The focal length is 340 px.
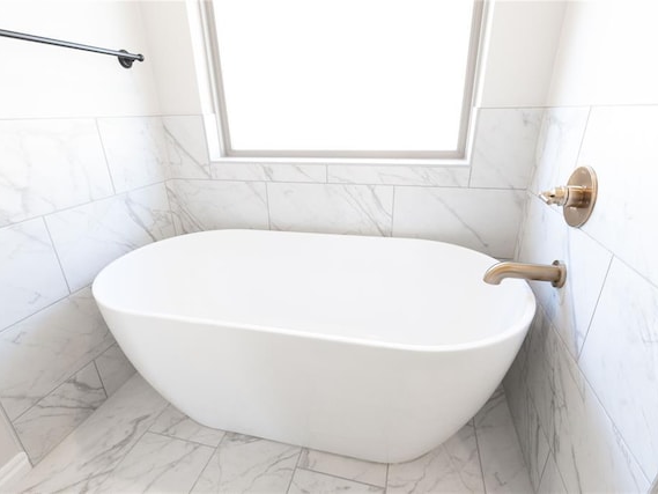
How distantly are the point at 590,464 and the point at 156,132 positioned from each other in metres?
1.92

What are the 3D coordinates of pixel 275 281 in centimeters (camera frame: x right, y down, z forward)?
(-26, 17, 165)

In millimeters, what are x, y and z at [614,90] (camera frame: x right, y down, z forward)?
(663, -363, 798)

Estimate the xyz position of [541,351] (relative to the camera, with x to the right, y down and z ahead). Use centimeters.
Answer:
(68, 33, 110)

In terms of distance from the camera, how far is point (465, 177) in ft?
4.60

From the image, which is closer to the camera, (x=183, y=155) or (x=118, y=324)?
(x=118, y=324)

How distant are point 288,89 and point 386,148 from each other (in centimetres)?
54

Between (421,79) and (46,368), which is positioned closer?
(46,368)

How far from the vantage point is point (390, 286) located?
154 centimetres

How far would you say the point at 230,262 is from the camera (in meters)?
1.66

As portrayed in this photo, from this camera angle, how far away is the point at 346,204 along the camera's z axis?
1563 mm

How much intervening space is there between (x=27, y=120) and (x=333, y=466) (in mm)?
1496

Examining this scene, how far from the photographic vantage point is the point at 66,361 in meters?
1.27

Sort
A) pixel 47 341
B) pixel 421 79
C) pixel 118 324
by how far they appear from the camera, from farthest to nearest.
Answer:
pixel 421 79
pixel 47 341
pixel 118 324

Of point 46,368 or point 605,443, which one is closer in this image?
point 605,443

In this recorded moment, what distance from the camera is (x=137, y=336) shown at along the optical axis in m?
1.01

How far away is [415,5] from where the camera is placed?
134 centimetres

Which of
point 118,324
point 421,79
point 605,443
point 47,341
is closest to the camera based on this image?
point 605,443

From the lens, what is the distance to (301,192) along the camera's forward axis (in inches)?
62.7

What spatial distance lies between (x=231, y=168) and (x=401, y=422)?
1284mm

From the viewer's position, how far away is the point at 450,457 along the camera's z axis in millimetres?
1181

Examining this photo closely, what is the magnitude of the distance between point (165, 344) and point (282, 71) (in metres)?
1.26

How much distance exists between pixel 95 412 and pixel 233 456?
0.65m
